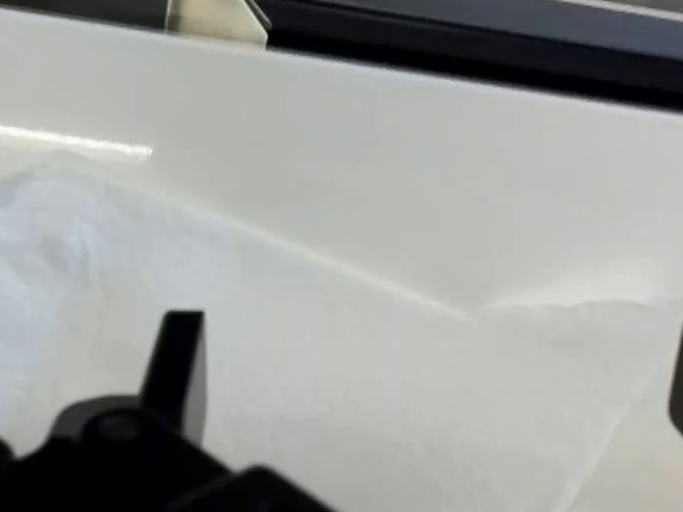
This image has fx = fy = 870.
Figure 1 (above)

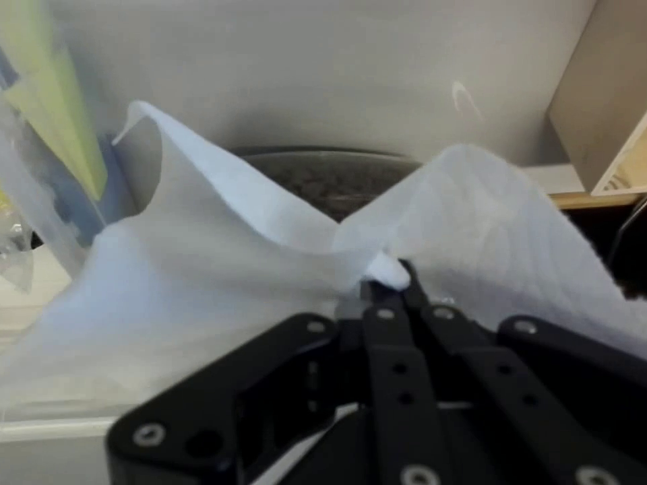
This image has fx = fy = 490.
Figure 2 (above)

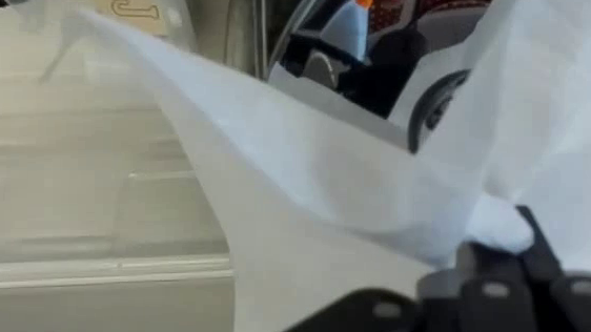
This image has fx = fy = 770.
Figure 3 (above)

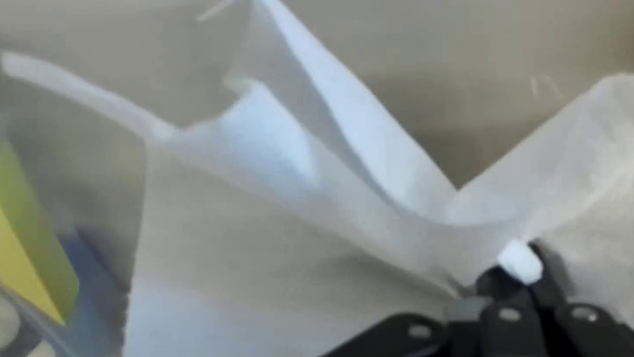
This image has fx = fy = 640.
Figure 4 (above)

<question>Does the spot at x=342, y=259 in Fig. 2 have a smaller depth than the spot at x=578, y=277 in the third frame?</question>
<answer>no</answer>
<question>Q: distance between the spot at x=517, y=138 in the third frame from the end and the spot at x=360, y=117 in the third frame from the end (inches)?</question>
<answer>3.8 inches</answer>
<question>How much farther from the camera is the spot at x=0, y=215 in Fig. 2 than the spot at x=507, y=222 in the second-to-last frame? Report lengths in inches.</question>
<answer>3.6 inches</answer>
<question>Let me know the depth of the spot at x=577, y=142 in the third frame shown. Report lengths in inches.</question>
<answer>6.0 inches</answer>
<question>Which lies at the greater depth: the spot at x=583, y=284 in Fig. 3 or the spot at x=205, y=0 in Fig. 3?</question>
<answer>the spot at x=205, y=0 in Fig. 3</answer>
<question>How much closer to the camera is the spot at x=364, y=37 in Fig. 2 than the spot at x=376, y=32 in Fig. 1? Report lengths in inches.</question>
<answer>7.0 inches</answer>
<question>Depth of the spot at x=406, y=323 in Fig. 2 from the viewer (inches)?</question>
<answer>4.9 inches</answer>
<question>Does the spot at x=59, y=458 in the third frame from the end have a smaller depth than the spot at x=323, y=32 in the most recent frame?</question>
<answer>no</answer>
